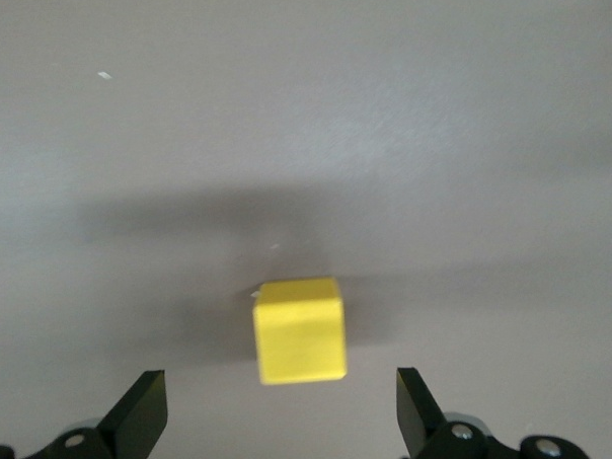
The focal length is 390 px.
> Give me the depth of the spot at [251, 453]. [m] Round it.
Approx. 0.29 metres.
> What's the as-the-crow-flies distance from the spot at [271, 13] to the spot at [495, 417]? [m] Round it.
Approx. 0.33 metres.
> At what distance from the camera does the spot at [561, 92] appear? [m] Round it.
Approx. 0.26 metres.
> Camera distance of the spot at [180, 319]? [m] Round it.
Approx. 0.28 metres.
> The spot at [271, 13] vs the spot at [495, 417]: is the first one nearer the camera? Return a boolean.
True
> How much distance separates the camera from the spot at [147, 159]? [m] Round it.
Approx. 0.26 metres.
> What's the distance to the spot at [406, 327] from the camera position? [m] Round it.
Approx. 0.28 metres.
